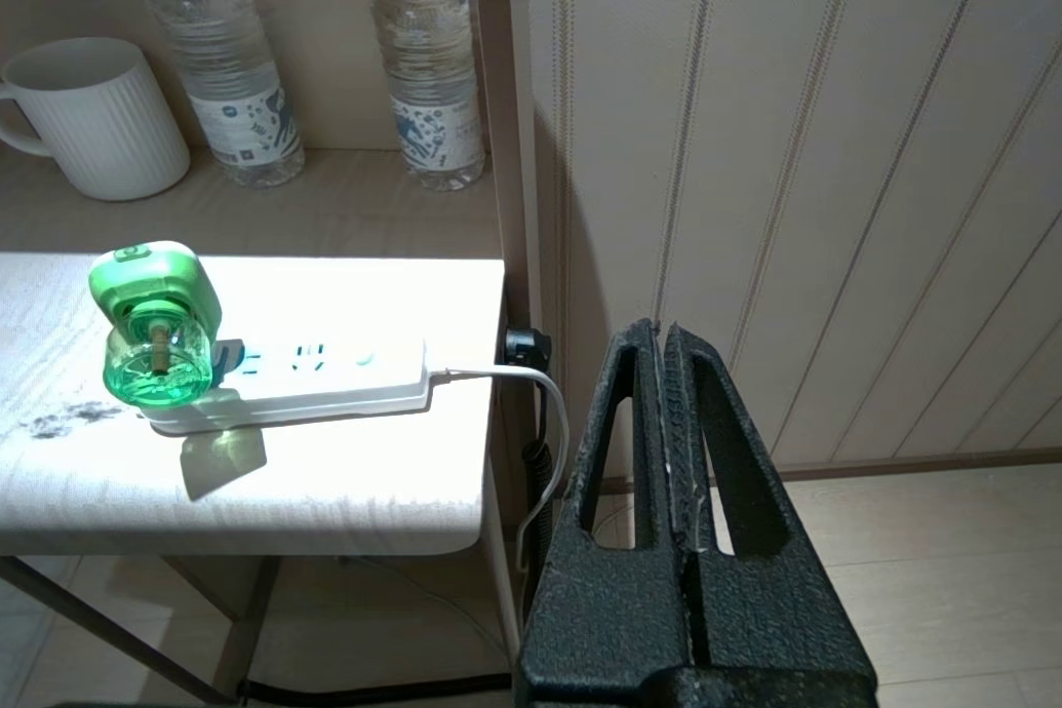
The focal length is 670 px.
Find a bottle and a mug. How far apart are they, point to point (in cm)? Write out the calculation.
Bottle: at (215, 29), depth ≈ 47.6 cm
Mug: at (79, 80), depth ≈ 53.2 cm
Gap in the image plane ≈ 14.3 cm
Depth gap = 53.2 - 47.6 = 5.6 cm
Distance = √(gap in the image plane² + depth gap²) = √(14.3² + 5.6²) = 15.4 cm
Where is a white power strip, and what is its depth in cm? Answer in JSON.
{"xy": [329, 378], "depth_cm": 40.0}
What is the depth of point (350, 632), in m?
1.054
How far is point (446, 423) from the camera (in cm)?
39.7
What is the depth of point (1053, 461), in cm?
124.6
